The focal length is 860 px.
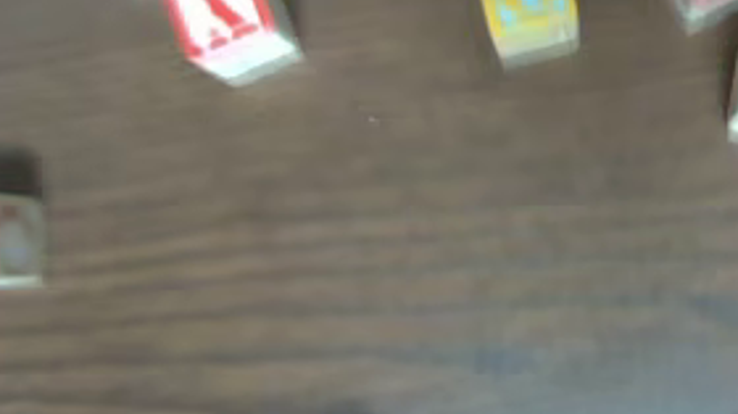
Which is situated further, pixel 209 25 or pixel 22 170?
pixel 22 170

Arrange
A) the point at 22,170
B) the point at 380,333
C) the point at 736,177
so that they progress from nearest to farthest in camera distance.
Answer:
the point at 736,177, the point at 380,333, the point at 22,170

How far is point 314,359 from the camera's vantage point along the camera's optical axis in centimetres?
31.4

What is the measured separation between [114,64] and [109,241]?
0.07m

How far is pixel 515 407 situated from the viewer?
29.6 centimetres

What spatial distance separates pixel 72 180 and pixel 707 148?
23.0 centimetres

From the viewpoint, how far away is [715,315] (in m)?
0.28

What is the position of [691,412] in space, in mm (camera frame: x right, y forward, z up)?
(110, 280, -71)

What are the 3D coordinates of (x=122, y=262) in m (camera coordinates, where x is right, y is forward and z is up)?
(-0.086, 0.334, -0.019)

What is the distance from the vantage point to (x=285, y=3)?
324 mm

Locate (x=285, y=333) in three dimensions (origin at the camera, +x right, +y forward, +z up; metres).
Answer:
(-0.027, 0.317, -0.044)

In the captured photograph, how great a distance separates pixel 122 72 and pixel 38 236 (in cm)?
6.6

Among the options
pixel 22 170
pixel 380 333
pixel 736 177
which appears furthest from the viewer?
pixel 22 170

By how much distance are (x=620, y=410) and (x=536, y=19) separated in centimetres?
13.6

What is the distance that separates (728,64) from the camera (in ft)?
0.93

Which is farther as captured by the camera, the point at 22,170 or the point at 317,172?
the point at 22,170

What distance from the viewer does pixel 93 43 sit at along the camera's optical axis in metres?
0.34

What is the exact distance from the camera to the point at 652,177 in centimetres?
28.7

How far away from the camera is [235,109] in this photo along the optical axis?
327mm

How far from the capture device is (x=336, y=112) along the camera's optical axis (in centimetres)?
31.8

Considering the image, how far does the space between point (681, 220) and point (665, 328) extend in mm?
38

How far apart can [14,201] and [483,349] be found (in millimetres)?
171

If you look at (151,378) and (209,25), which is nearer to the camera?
(209,25)
